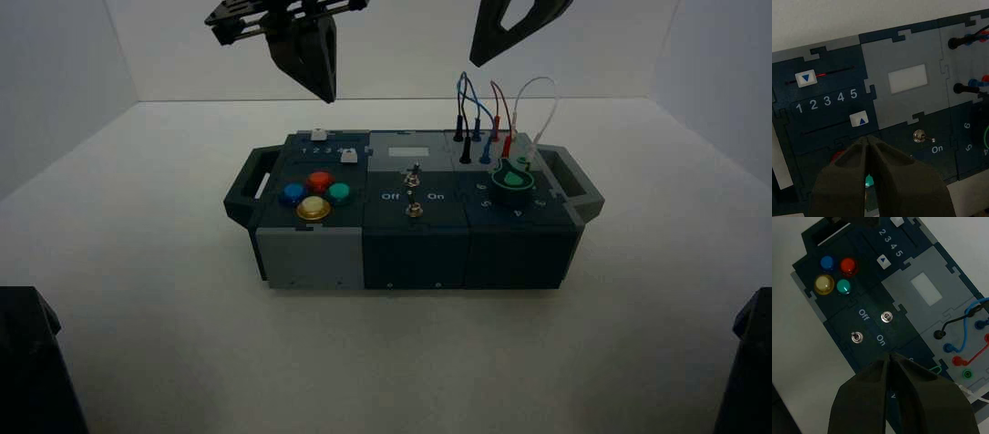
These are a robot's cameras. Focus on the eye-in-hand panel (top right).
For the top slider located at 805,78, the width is 2 cm.
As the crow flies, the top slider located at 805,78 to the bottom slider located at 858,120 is 7 cm.
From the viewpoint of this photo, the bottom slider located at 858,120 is 21 cm away.
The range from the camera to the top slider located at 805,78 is 19 cm.
